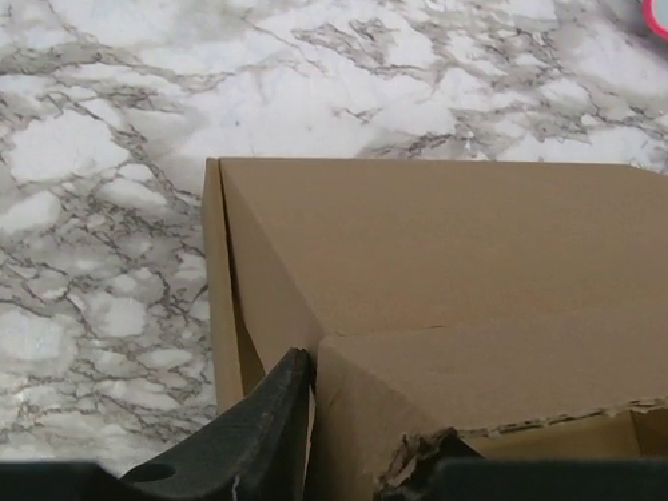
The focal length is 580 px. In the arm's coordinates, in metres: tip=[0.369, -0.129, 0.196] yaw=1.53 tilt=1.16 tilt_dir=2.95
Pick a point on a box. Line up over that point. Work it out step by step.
Box: at (548, 261)
Where the gripper would land: (335, 361)
Offset right in the picture ≈ 0.075 m
Offset up in the picture ≈ 0.036 m
Picture right, in the arm's axes = (cos(yaw), sin(yaw)) = (cos(1.53), sin(1.53)) = (0.041, 0.999)
Picture up, in the arm's axes = (-sin(yaw), cos(yaw)) = (-0.999, 0.041)
Move = offset right * picture right + offset up * picture up = 0.075 * (0.041, 0.999) + 0.036 * (-0.999, 0.041) = (-0.033, 0.076) m
Target = tip + move = (0.369, -0.129) + (-0.033, 0.076) = (0.336, -0.053) m
Length of the move = sqrt((-0.033)^2 + 0.076^2) = 0.083 m
Lined up already (within 0.02 m)? 0.083 >= 0.02, so no
